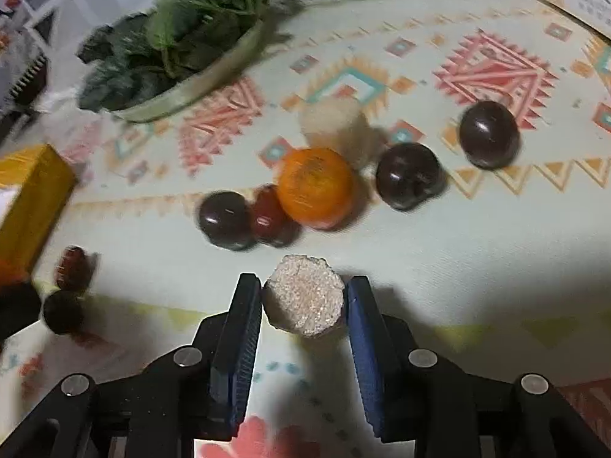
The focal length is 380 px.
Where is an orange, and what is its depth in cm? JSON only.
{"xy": [317, 195], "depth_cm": 14.7}
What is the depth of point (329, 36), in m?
0.280
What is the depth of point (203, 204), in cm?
17.1
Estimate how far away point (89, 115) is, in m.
0.387
